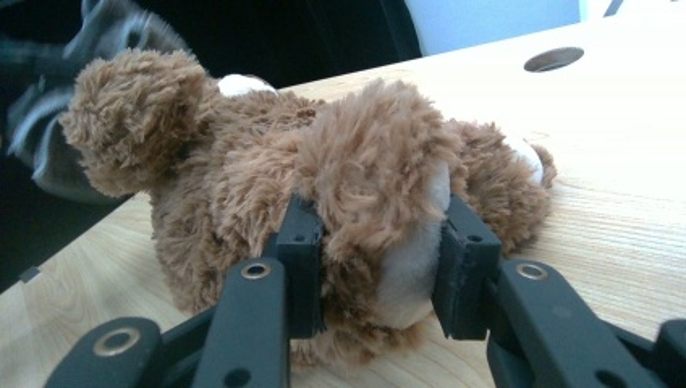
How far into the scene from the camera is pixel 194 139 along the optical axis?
0.17 meters

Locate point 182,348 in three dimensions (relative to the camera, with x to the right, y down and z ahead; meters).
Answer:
(-0.029, 0.028, 0.063)

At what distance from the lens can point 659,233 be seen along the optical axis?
15.8 cm

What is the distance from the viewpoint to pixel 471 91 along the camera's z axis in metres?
0.35

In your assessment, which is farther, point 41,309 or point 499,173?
point 41,309

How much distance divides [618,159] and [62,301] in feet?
1.69

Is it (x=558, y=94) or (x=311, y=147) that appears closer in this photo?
(x=311, y=147)

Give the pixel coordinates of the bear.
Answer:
(267, 162)

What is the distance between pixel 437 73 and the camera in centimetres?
43.1

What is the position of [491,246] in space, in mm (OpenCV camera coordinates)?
(32, 11, 75)

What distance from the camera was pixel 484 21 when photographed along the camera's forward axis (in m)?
1.63

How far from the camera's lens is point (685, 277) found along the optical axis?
0.14 metres

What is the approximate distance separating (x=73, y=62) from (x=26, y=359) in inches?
10.56

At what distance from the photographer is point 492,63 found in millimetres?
386

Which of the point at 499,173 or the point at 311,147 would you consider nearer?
the point at 311,147

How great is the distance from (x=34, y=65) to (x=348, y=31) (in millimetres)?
1480

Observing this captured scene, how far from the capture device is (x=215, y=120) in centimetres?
16.7
